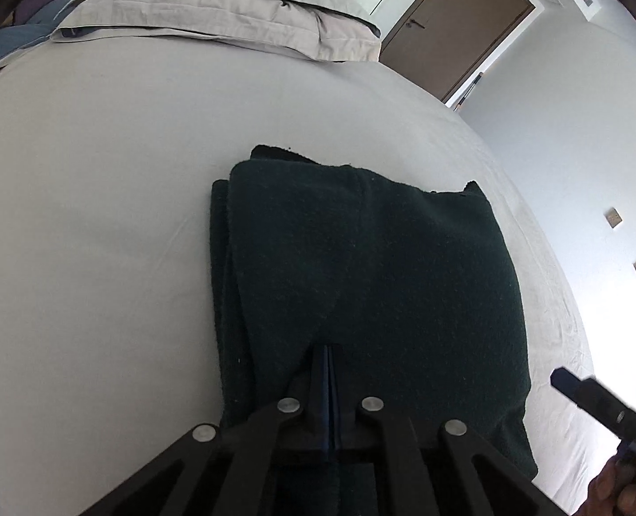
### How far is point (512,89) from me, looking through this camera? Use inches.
61.9 inches

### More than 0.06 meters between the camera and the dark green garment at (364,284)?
Yes

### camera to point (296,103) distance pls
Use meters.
0.299 meters

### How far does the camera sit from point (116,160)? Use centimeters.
14.3 centimeters

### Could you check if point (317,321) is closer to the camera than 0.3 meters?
Yes

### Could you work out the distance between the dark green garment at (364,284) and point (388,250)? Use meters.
0.032 meters

